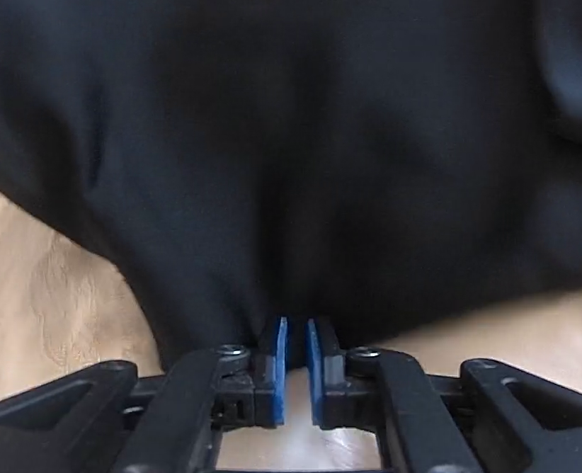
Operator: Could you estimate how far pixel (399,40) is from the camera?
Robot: 144 millimetres
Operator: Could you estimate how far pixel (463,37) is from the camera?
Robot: 140 millimetres
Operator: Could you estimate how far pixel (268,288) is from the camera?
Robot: 162 millimetres
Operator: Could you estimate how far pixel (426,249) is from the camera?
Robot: 151 millimetres
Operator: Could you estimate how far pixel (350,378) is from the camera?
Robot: 100 millimetres
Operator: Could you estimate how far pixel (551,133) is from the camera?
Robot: 144 millimetres
